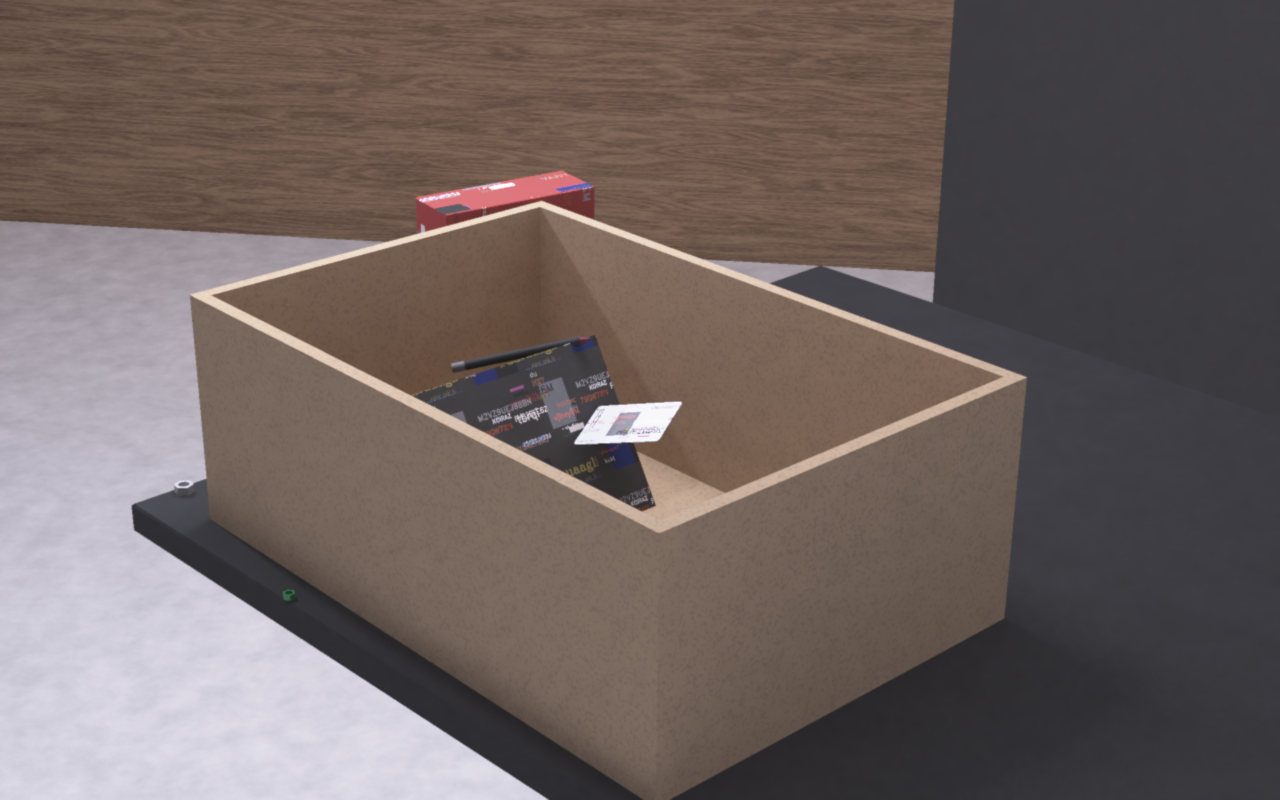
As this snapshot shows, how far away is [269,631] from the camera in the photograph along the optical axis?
125.34 inches

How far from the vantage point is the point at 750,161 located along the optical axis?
472.0cm

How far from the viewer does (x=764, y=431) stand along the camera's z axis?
178.8 cm

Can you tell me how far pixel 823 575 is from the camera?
1452 mm

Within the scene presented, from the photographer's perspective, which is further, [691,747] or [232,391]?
[232,391]

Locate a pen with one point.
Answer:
(515,354)

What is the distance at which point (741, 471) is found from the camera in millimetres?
1827

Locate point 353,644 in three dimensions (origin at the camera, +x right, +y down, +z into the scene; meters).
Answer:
(-0.234, 0.200, 1.602)

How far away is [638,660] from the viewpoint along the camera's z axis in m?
1.366

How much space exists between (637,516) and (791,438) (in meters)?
0.455

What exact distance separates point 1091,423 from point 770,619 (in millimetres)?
707

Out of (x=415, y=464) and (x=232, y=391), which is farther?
(x=232, y=391)

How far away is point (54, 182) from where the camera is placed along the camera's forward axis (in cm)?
500.4

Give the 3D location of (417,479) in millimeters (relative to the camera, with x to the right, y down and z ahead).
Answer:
(-172, 61, 1517)

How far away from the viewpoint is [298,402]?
5.324 feet

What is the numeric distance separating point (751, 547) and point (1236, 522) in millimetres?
637

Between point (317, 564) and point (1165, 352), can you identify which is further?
point (1165, 352)

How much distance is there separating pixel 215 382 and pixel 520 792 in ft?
4.005
